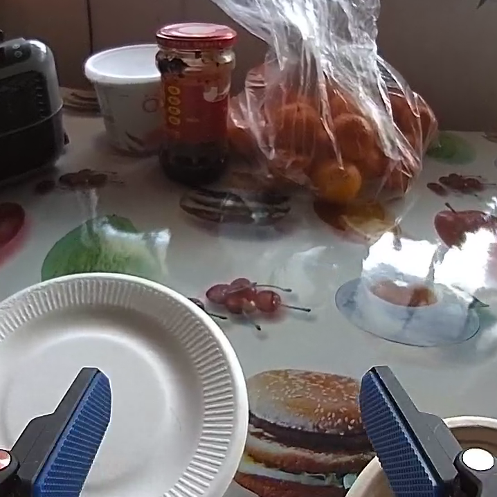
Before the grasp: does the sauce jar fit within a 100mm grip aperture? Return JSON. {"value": true}
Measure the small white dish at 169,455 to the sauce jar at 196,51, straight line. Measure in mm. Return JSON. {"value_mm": 274}
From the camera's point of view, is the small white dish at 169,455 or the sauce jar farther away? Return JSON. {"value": "sauce jar"}
